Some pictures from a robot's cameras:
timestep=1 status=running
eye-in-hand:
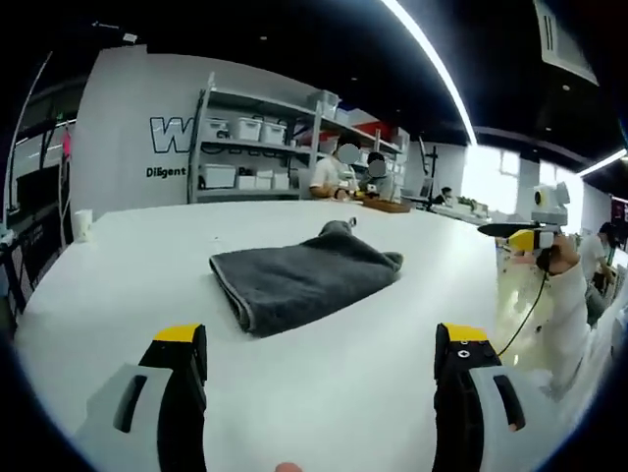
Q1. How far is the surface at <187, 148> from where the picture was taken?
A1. 6.8 feet

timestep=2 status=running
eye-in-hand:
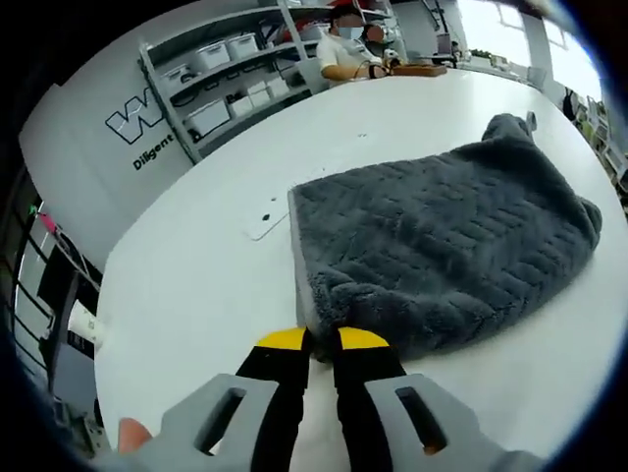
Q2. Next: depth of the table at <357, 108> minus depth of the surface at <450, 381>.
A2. 1.3 feet

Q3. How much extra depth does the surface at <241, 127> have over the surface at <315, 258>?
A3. 6.5 feet

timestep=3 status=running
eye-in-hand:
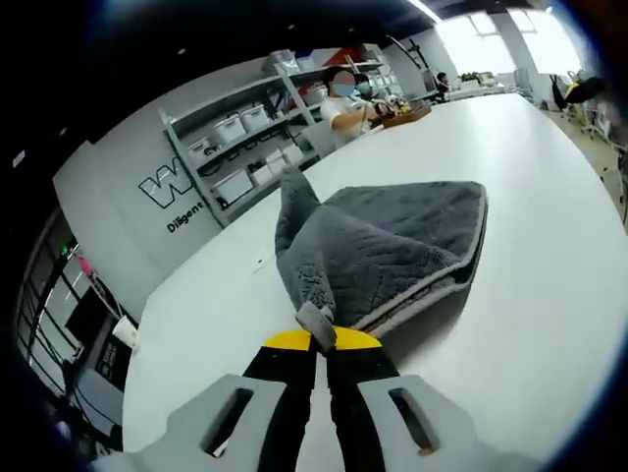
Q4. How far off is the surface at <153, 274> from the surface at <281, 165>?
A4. 6.8 feet

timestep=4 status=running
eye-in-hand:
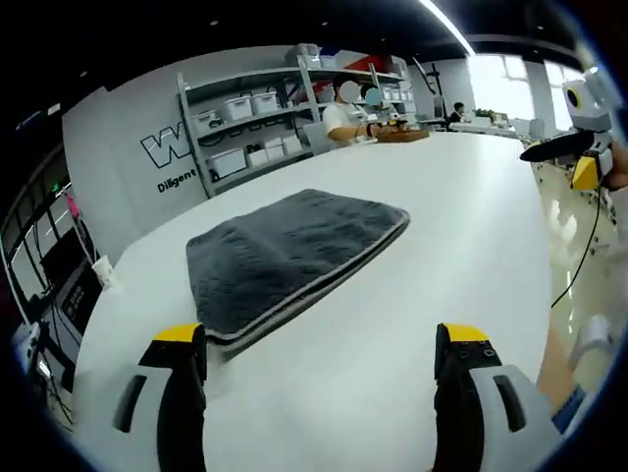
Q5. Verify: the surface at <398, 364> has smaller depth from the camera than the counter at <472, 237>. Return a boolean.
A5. true

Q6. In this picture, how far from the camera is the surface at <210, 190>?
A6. 6.1 feet

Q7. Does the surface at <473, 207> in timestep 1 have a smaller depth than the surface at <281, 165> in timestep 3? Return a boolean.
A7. false

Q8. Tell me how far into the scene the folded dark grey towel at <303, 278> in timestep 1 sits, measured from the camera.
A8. 1.0 feet

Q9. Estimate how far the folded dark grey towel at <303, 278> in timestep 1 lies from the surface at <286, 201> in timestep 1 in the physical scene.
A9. 3.3 feet

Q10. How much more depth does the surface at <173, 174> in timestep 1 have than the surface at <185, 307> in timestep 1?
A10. 5.9 feet

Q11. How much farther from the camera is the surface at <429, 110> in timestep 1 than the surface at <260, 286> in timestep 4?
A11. 10.8 feet

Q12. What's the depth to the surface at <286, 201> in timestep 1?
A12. 4.2 feet

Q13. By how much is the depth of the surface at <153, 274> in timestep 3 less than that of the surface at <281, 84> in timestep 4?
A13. 2.1 feet

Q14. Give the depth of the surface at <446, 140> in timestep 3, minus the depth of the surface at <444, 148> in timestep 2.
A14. 0.8 feet

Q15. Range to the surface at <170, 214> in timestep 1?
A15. 2.2 feet

